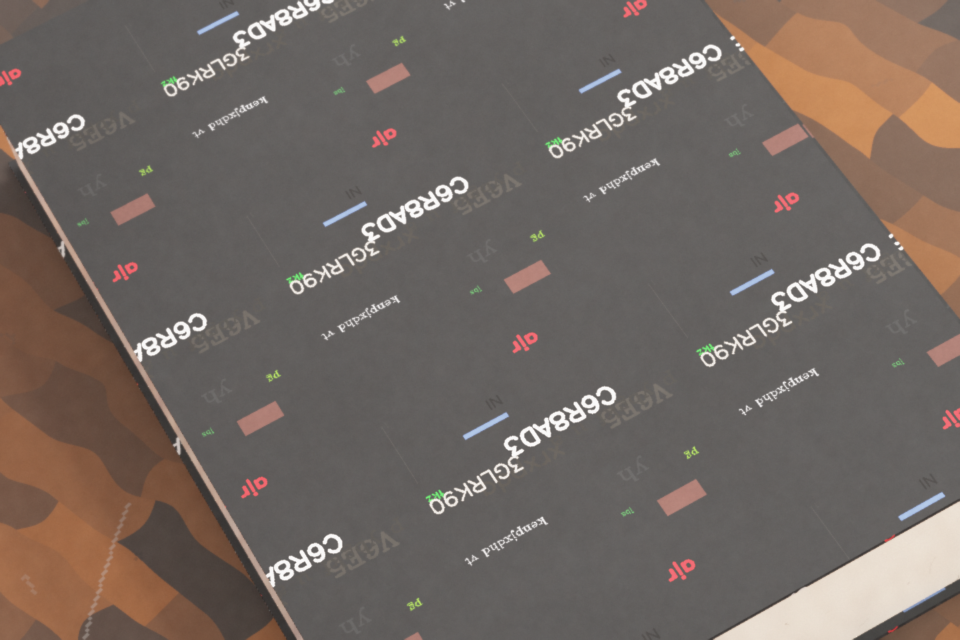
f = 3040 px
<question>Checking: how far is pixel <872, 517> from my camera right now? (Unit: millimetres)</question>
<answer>Around 492 millimetres</answer>
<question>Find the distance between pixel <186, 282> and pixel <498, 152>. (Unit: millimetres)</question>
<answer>Around 60 millimetres</answer>
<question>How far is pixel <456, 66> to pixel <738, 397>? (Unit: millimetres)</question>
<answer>Around 89 millimetres</answer>
